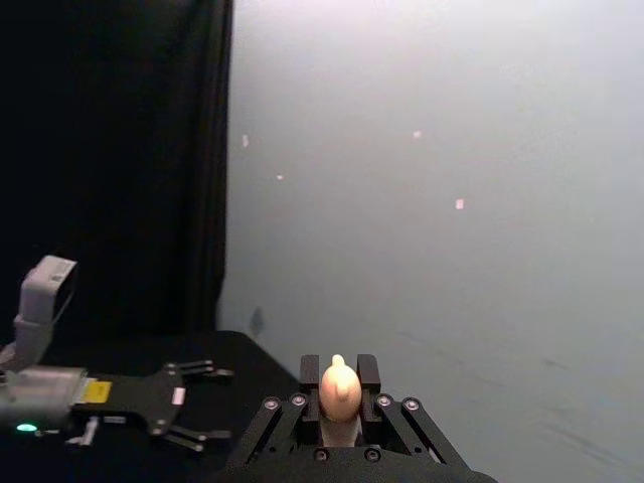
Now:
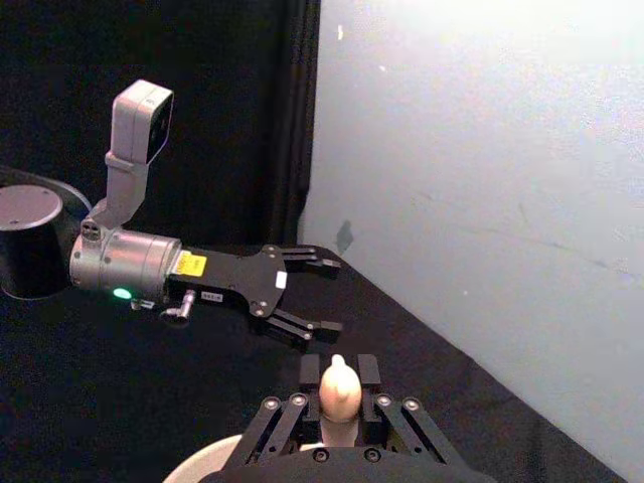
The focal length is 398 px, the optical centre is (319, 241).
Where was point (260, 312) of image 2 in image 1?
[157, 430]
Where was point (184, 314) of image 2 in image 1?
[87, 441]
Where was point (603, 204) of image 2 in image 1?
[437, 306]
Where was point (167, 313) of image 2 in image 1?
[70, 442]
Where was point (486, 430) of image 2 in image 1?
out of view
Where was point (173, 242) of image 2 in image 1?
[79, 371]
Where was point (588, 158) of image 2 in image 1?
[424, 269]
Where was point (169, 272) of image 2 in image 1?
[74, 402]
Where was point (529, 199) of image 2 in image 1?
[391, 298]
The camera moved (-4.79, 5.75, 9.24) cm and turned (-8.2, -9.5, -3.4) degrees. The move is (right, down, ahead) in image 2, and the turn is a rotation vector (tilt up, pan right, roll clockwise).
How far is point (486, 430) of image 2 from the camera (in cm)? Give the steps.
Match in image 1: out of view, so can't triangulate
Depth ~ 39.1 cm
